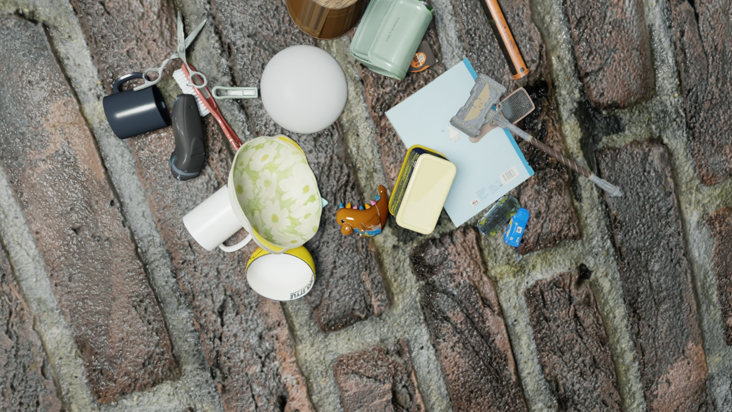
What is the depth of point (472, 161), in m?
0.953
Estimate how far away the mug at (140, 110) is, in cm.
84.3
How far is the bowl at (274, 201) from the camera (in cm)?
86.1
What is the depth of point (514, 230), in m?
0.956
